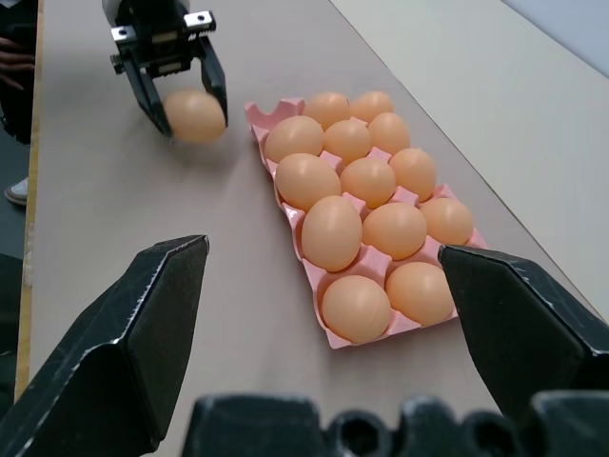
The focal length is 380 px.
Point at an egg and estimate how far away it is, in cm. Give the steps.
Location: (330, 238)
Endpoints: (328, 270), (334, 196)
Span in pixels = sqrt((334 - 328)**2 + (270 - 196)**2) = 74 px
True span ~ 4.9 cm
Depth = focal length * true span / span in pixels = 380 * 4.9 / 74 = 25.2 cm
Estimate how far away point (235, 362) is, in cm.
21.6
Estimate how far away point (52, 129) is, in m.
0.310
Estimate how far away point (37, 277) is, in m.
0.230
